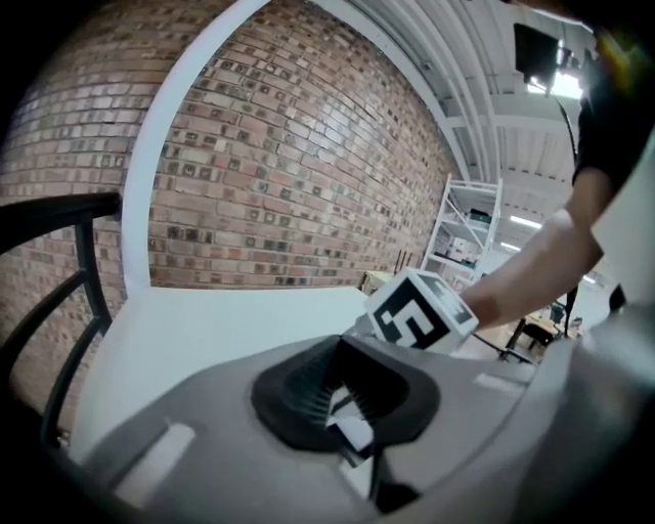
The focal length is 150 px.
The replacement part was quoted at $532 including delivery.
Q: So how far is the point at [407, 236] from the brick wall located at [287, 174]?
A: 136.2 cm
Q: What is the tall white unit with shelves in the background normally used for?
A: Storing things
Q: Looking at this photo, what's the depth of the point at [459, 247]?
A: 251.6 cm
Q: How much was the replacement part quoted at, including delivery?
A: $532
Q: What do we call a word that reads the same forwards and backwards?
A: A word that reads the same in both directions is called a palindrome.
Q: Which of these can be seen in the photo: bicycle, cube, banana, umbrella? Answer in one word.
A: Cube
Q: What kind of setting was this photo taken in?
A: An indoor workspace
